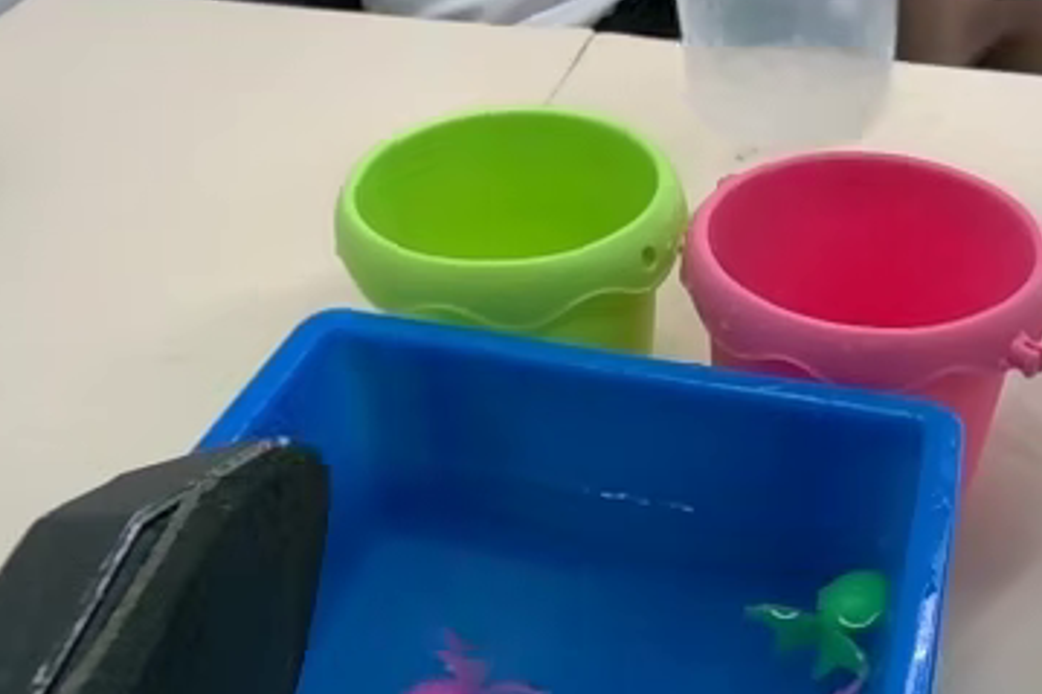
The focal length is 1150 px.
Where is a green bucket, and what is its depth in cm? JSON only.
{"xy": [532, 222], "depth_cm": 45.5}
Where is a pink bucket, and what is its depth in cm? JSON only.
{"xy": [866, 271], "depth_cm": 42.2}
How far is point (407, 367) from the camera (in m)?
0.357
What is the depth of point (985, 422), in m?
0.364
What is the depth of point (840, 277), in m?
0.423
